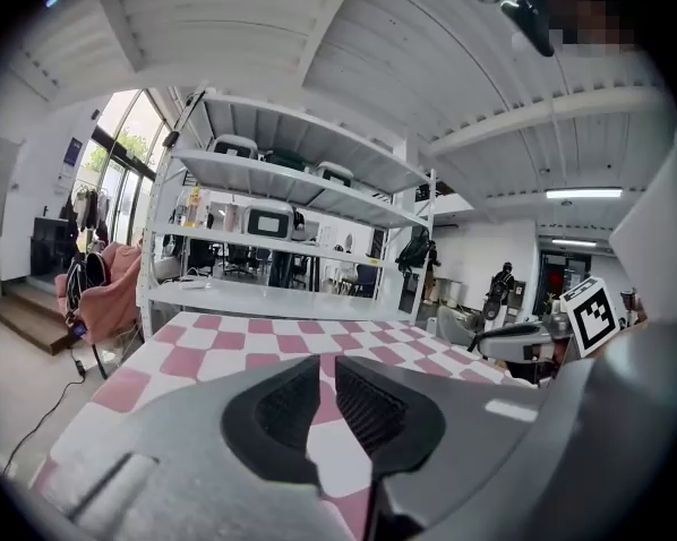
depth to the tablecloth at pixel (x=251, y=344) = 32.9 centimeters
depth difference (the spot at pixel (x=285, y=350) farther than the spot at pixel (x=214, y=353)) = 8.3 centimeters
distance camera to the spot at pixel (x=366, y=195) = 113.7 centimeters
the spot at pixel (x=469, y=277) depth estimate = 379.5 centimeters
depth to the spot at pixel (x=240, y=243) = 84.0 centimeters
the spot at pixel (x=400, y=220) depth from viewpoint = 145.1 centimeters
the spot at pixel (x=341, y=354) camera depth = 36.8 centimeters
